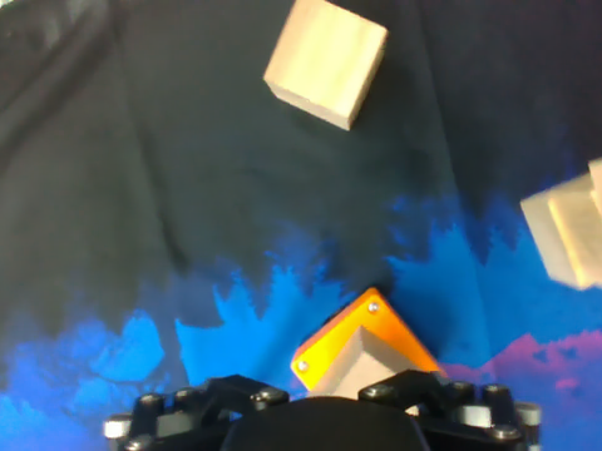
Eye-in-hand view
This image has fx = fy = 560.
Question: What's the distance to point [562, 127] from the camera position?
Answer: Somewhere near 40.3 cm.

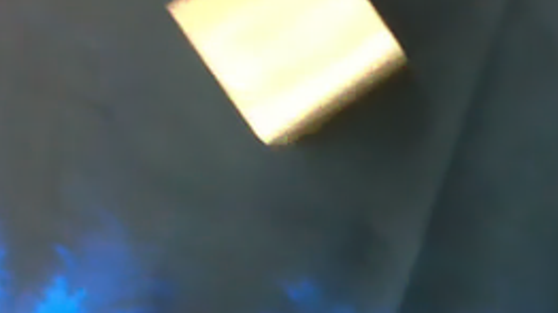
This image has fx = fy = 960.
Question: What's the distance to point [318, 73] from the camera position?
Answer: Somewhere near 34.8 cm.

